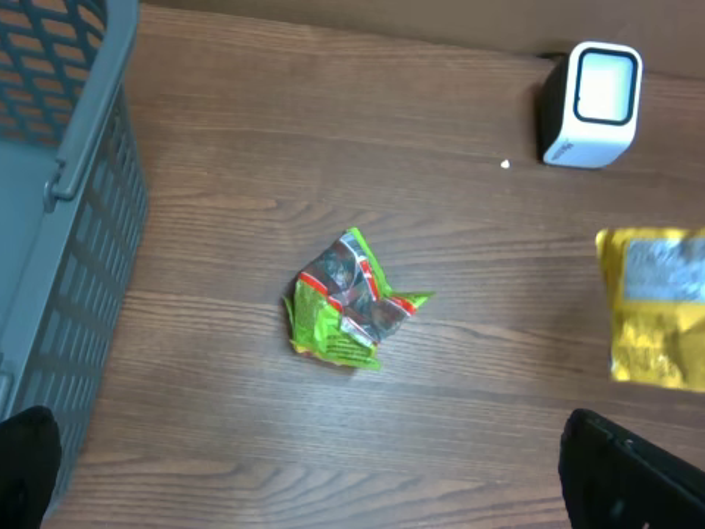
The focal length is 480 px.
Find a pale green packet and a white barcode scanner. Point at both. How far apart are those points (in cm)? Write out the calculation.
Pale green packet: pixel (348, 309), depth ≈ 48.3 cm
White barcode scanner: pixel (589, 96), depth ≈ 54.5 cm
Gap in the image plane ≈ 37.1 cm
Depth gap = 54.5 - 48.3 = 6.2 cm
Distance = √(gap in the image plane² + depth gap²) = √(37.1² + 6.2²) = 37.6 cm
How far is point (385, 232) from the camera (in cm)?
55.5
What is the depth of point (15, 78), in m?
0.432
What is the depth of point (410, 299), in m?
0.519
